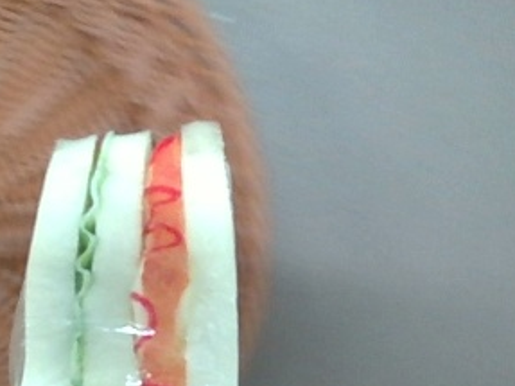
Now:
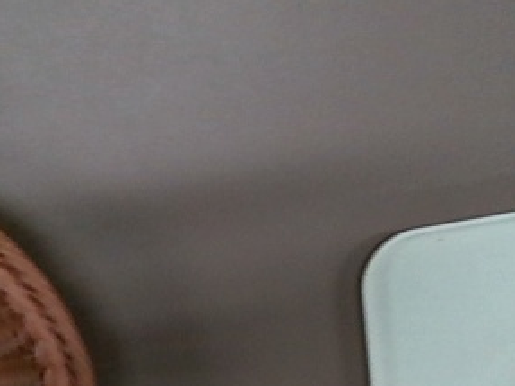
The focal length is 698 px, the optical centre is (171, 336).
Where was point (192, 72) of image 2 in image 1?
out of view
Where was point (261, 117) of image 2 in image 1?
out of view
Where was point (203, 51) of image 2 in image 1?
out of view
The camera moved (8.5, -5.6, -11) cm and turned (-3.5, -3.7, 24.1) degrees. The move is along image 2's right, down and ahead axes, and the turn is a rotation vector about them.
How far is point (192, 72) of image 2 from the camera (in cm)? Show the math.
In image 1: out of view, so can't triangulate
Depth ≈ 38.6 cm
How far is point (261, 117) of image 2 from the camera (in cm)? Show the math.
In image 1: out of view, so can't triangulate
Depth ≈ 39.5 cm
